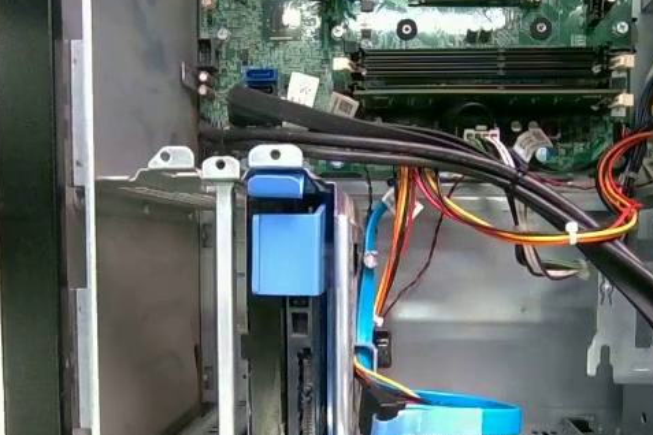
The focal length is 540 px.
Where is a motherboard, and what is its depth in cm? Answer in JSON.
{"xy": [462, 37], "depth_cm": 30.2}
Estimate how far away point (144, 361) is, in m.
0.250
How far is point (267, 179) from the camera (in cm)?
16.7
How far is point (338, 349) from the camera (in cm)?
18.4
